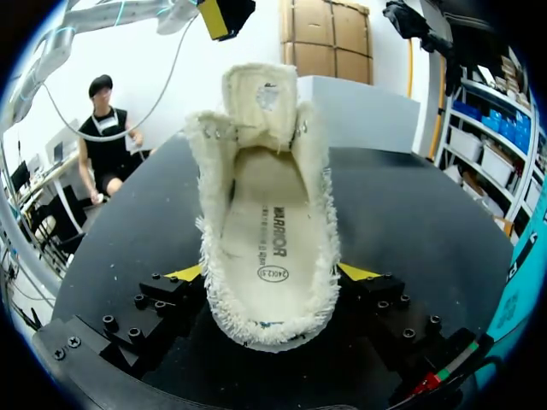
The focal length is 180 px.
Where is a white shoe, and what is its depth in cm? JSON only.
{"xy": [270, 254], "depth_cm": 10.7}
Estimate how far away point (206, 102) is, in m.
1.254
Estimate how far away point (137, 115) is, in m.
1.179
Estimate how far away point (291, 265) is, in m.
0.101
